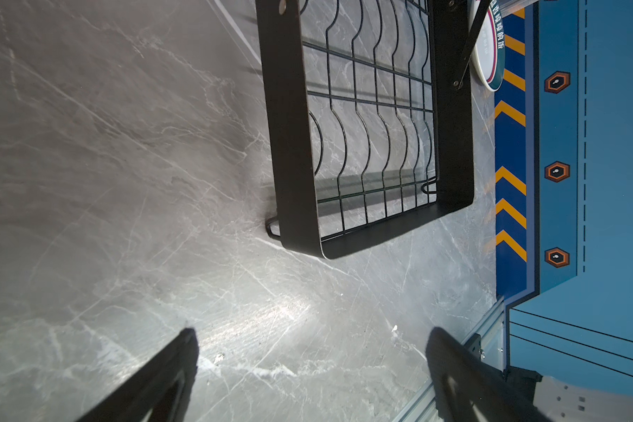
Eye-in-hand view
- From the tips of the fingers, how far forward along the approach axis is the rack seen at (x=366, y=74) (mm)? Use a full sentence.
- The gripper's remaining advance to be level with the rack is 257 mm.
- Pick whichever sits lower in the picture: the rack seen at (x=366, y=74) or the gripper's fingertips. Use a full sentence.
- The gripper's fingertips are lower in the picture.
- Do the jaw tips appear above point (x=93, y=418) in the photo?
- Yes.
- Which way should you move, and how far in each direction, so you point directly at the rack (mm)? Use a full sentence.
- Before approaching the rack, the arm must first move 61 mm right and 94 mm up.
